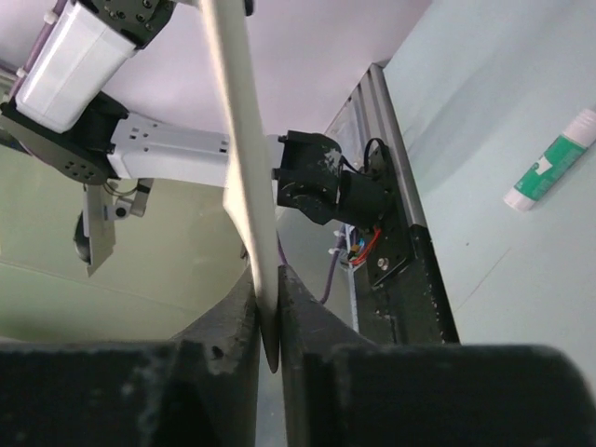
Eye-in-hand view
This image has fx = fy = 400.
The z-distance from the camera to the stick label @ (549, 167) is 30 centimetres.
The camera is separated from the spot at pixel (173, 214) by 128 centimetres.
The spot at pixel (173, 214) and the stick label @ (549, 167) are 114 centimetres apart.
